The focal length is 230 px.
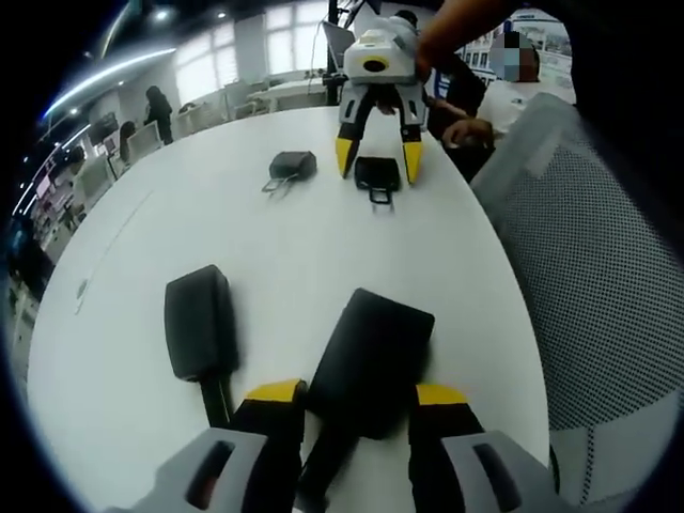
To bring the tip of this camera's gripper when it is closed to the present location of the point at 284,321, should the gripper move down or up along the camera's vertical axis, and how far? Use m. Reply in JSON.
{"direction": "up", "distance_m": 0.026}

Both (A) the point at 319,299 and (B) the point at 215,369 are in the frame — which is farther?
(A) the point at 319,299

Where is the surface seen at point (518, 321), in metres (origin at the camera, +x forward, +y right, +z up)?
(0.144, 0.136, -0.038)

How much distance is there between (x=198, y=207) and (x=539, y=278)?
1.315ft

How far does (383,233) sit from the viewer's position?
200 millimetres

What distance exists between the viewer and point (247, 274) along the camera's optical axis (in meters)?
0.172

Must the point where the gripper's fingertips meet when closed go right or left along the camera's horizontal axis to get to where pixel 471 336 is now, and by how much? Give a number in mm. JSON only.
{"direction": "right", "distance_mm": 81}

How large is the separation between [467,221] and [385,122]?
384 mm

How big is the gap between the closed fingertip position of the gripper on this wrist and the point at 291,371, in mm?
42

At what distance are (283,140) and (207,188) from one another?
0.606 feet

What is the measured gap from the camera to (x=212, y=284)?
0.132m

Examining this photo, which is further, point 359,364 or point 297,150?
point 297,150

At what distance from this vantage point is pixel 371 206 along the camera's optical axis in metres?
0.224

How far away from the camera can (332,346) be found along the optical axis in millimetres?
112

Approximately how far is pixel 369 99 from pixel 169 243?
30.1 cm

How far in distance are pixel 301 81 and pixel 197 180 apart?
2506mm

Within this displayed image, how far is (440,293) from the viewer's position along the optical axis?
0.530 ft

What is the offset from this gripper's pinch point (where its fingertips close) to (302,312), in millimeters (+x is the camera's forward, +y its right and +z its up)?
(36, -37, 32)

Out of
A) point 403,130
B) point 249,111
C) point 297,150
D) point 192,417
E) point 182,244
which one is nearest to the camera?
point 192,417

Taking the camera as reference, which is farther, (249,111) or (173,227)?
(249,111)

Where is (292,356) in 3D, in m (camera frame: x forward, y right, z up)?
(0.133, -0.037, -0.052)

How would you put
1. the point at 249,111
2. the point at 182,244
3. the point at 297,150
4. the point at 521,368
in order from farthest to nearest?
1. the point at 249,111
2. the point at 297,150
3. the point at 182,244
4. the point at 521,368

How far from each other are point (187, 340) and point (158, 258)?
0.148 metres

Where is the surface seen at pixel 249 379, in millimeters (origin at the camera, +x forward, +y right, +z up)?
(121, -65, -67)

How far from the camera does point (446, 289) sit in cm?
16.4

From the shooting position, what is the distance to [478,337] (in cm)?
13.9

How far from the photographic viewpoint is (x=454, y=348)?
135 millimetres
